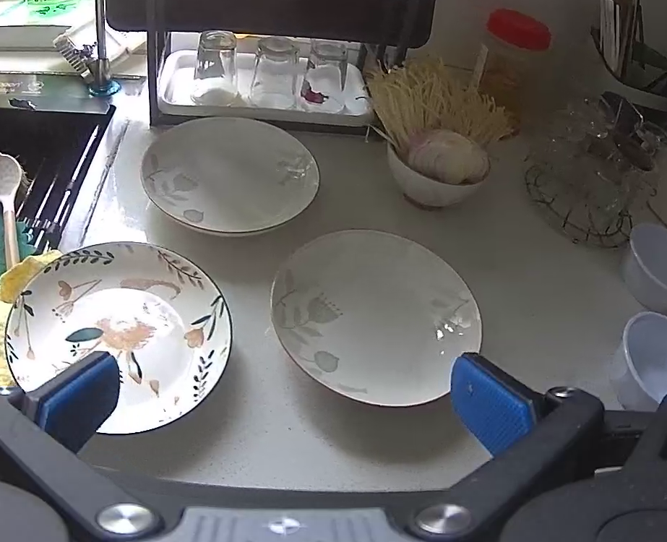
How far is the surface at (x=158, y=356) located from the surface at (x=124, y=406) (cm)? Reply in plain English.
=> Taking depth into account, the surface at (x=158, y=356) and the surface at (x=124, y=406) are 5.3cm apart.
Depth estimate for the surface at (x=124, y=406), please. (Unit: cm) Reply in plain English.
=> In this image, the depth of the surface at (x=124, y=406) is roughly 37.9cm.
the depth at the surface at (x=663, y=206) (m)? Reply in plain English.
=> The estimated depth of the surface at (x=663, y=206) from the camera is 0.692m.
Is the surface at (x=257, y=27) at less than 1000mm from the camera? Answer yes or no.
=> Yes
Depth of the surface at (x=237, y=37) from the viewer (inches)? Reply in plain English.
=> Along the camera's viewing axis, the surface at (x=237, y=37) is 24.6in out.
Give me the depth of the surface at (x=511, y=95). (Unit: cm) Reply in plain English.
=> The surface at (x=511, y=95) sits 70.7cm from the camera.
